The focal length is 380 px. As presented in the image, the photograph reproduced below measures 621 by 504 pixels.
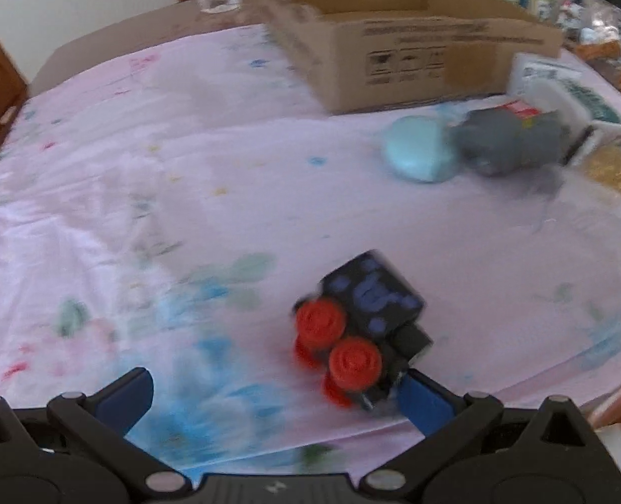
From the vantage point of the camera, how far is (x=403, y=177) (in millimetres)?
224

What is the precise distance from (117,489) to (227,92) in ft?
1.016

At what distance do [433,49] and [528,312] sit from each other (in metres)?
0.197

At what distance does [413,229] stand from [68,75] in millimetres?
499

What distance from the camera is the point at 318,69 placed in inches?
10.04

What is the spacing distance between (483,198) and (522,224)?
2.9 cm

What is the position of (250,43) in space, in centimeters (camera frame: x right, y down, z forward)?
(-6.2, -23.9, 37.4)

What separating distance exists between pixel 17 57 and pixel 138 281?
1406 millimetres

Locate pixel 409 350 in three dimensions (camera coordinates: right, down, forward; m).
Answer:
(0.038, 0.036, 0.135)

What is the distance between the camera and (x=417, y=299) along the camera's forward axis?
0.468ft

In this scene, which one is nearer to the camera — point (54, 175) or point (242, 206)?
point (242, 206)

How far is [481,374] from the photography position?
0.148m

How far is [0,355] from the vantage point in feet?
0.498

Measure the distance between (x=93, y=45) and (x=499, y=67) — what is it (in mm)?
583

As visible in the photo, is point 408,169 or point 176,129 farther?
point 176,129

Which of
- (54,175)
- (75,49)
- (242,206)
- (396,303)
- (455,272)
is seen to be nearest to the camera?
(396,303)

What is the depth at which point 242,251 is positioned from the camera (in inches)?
7.54

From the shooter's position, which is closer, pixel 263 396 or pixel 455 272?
pixel 263 396

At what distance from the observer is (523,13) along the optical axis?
11.31 inches

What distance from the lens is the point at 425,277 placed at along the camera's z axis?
0.180 m

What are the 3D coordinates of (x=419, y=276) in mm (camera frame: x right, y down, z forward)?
(54, 12, 181)

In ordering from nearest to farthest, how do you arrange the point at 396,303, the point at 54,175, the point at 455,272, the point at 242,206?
the point at 396,303 < the point at 455,272 < the point at 242,206 < the point at 54,175

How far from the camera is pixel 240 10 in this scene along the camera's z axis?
0.482 meters
